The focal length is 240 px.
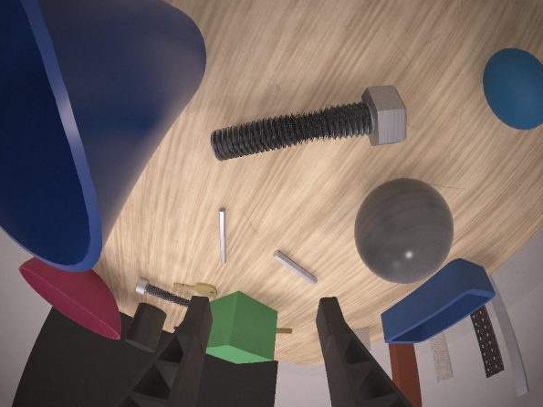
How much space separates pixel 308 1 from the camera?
0.075m

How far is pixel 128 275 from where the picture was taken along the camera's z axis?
0.233 m

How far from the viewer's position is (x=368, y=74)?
0.093 metres

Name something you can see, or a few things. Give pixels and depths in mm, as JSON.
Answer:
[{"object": "bolt", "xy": [344, 121], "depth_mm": 91}, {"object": "cup", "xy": [99, 100], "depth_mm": 26}, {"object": "ball", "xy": [403, 230], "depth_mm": 91}, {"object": "cube", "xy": [242, 329], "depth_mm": 196}, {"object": "key", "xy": [200, 288], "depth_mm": 220}]

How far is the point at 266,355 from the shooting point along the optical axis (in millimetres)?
198

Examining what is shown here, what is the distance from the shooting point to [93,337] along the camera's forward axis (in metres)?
0.398

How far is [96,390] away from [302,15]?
68.9 cm

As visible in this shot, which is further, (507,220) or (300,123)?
(507,220)

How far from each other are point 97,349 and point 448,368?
2.711 meters

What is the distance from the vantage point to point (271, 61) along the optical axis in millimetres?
95

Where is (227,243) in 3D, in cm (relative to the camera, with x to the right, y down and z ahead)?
(-3.3, 3.0, 17.5)

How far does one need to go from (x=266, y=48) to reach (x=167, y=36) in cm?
5.4

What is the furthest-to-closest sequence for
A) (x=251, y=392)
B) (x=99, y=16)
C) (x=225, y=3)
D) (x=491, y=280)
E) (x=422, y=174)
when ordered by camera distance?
(x=491, y=280)
(x=251, y=392)
(x=422, y=174)
(x=225, y=3)
(x=99, y=16)

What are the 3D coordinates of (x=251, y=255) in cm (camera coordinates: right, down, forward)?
(-1.6, 4.0, 18.2)

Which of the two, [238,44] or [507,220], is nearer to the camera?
[238,44]

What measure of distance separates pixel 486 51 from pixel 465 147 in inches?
2.35

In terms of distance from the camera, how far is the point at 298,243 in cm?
16.9

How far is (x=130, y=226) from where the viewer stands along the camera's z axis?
0.577ft
